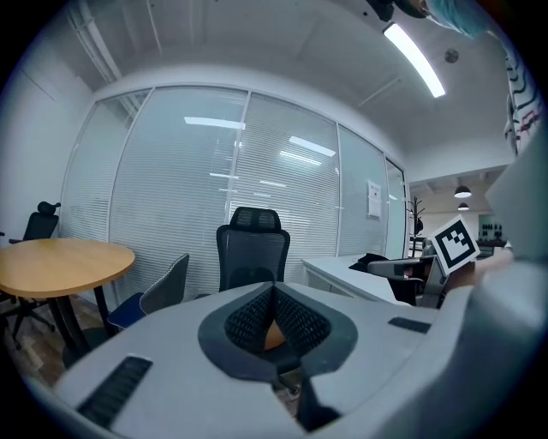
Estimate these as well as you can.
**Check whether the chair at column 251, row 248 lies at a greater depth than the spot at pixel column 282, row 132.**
no

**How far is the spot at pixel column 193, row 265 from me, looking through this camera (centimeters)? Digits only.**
89.5

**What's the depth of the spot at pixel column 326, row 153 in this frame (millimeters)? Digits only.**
1289

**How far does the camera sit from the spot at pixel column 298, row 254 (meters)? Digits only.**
1.147

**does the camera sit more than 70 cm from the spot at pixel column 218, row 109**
yes

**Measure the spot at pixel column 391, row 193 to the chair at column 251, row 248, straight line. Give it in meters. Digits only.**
2.366

